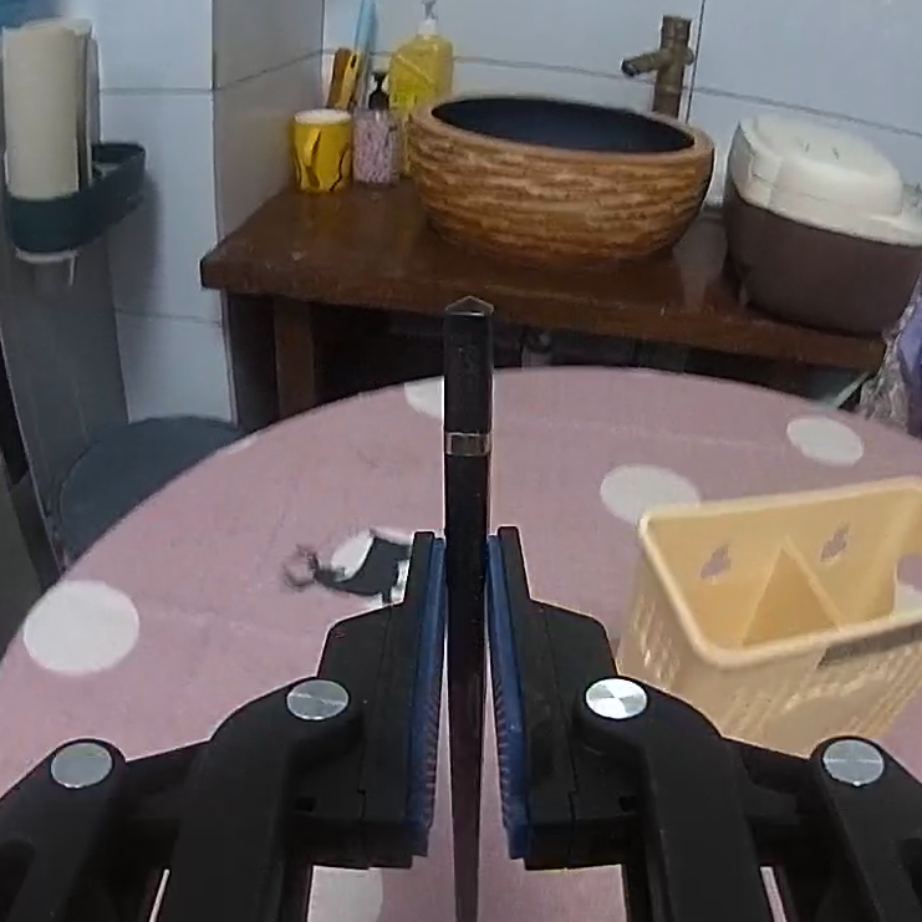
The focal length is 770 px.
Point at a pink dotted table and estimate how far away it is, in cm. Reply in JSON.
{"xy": [217, 520], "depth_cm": 46.1}
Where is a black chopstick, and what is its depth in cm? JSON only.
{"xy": [468, 396], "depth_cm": 10.7}
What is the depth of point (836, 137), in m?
0.790
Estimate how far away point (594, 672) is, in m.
0.087
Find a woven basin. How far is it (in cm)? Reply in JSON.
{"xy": [559, 172], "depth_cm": 77.0}
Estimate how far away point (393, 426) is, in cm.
57.0
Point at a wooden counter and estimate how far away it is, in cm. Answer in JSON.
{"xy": [366, 259], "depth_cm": 85.2}
